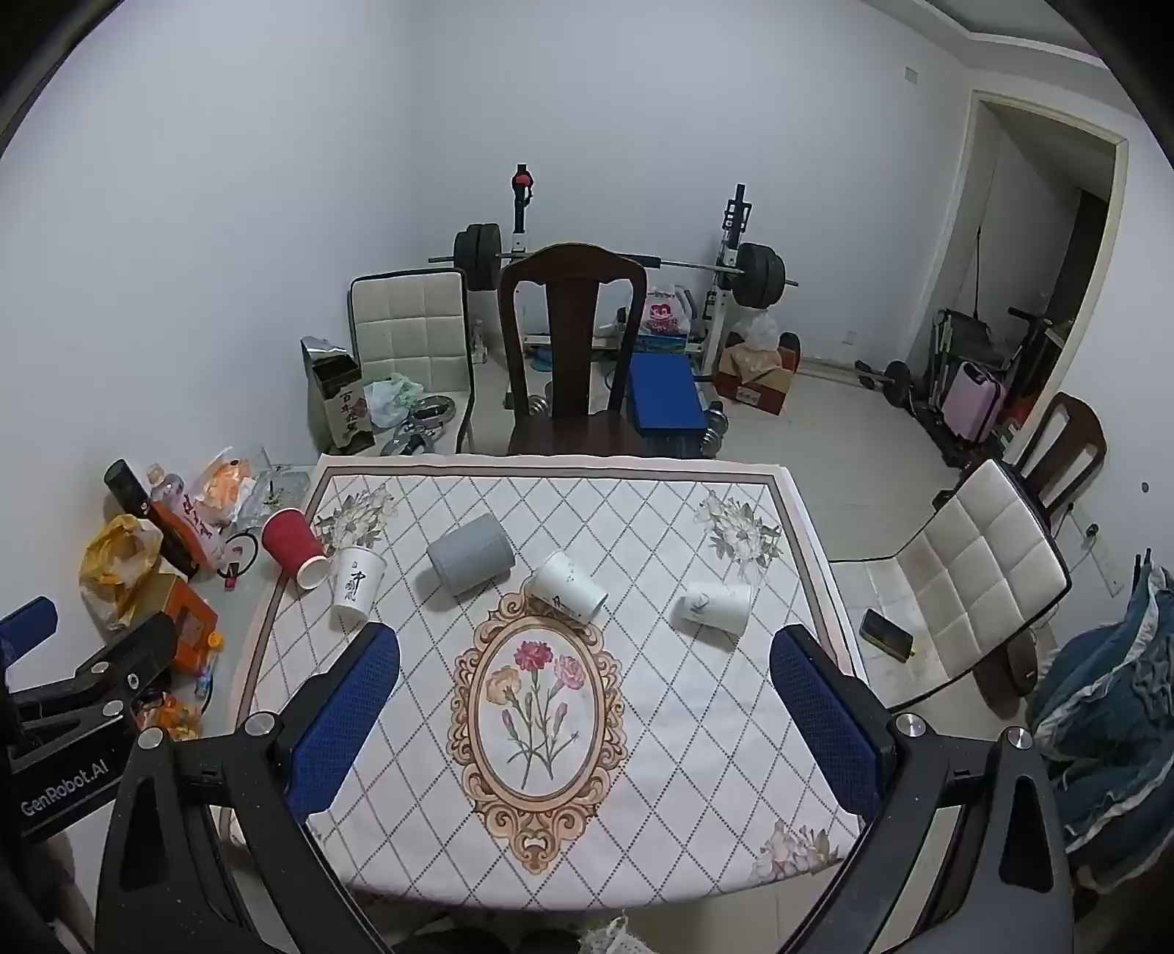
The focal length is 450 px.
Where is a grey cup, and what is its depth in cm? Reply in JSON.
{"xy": [470, 563], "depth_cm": 58.9}
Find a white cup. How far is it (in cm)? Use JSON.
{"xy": [569, 588], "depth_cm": 58.0}
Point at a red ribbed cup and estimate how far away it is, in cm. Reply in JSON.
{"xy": [294, 547], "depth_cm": 58.0}
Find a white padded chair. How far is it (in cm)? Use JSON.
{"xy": [969, 580], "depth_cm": 80.2}
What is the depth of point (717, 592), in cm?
57.9
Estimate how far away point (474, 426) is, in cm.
202.9
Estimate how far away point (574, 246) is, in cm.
112.2
